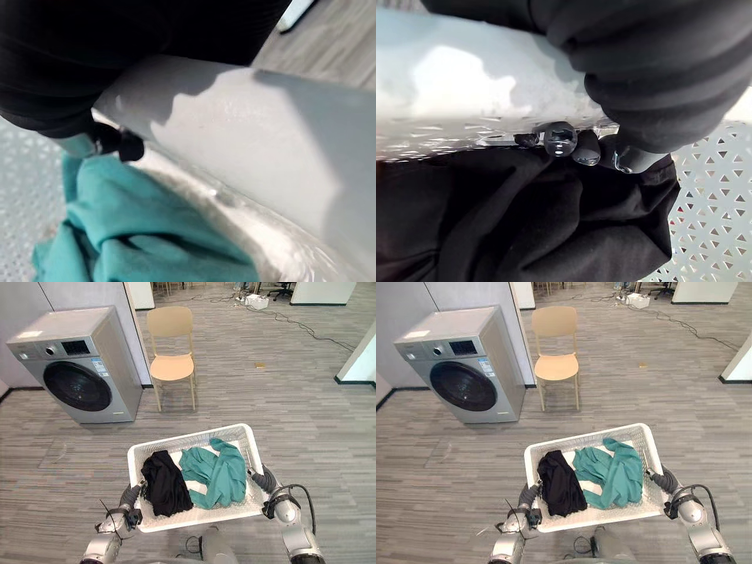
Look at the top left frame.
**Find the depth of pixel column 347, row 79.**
86.9 cm

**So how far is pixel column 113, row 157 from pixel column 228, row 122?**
10.6 cm

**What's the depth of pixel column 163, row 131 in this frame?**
6.0 cm

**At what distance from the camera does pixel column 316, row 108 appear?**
3.5 cm

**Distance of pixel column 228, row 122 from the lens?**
4.6 cm

